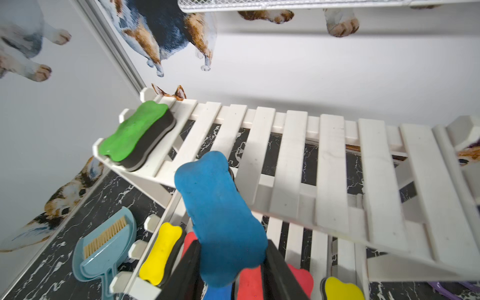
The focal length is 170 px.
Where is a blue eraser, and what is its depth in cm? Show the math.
Location: (229, 231)
Edges: (205, 154), (238, 273)
Span in pixels = √((238 − 205)² + (273 − 154)²) = 123 px
Physical span ≈ 7.2 cm
Distance from the camera = focal length × physical span / span in pixels = 170 × 7.2 / 123 = 10.0 cm
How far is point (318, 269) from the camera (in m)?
0.214
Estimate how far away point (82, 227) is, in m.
0.443
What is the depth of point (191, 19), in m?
0.386
